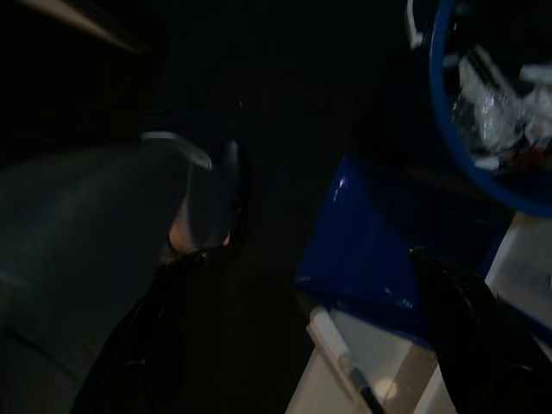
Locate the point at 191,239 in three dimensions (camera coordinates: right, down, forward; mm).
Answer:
(-74, 31, 307)

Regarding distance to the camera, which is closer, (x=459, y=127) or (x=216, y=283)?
(x=459, y=127)

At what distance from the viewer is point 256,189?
61.3cm

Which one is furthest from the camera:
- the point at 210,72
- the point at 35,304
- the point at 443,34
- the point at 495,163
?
the point at 210,72

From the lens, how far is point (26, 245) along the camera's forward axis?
0.092 meters

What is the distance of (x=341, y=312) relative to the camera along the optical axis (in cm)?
58.3

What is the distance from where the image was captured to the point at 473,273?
90mm

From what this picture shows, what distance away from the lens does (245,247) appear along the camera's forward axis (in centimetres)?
62.2

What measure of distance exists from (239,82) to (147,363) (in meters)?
0.569

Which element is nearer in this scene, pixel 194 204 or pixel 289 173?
pixel 194 204

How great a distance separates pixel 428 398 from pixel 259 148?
1.531ft

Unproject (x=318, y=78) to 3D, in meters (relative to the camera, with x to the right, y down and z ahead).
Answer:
(0.072, -0.210, 0.588)

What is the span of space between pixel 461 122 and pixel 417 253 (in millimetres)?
263

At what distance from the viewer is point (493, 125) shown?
0.320 metres

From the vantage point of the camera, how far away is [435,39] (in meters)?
0.259

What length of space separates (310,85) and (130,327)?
56.9cm

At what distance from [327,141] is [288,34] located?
18.9cm

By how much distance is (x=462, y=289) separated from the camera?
0.268 ft

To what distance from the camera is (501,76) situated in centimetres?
32.0

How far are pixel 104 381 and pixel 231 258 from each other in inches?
22.25

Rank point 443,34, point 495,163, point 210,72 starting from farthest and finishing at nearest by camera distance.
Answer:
1. point 210,72
2. point 495,163
3. point 443,34

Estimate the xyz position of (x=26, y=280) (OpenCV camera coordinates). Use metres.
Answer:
(-0.064, 0.020, 0.090)

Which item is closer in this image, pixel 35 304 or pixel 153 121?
pixel 35 304
